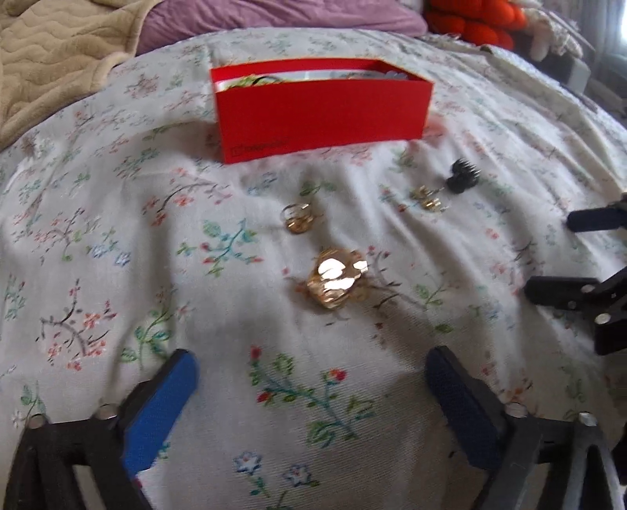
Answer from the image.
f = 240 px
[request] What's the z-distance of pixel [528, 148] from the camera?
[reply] 9.8 inches
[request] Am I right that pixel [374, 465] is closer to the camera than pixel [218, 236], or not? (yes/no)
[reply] Yes
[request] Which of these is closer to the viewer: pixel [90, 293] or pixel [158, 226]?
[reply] Pixel [90, 293]
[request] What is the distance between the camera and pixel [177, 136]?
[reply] 8.3 inches
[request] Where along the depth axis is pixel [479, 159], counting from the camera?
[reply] 8.5 inches
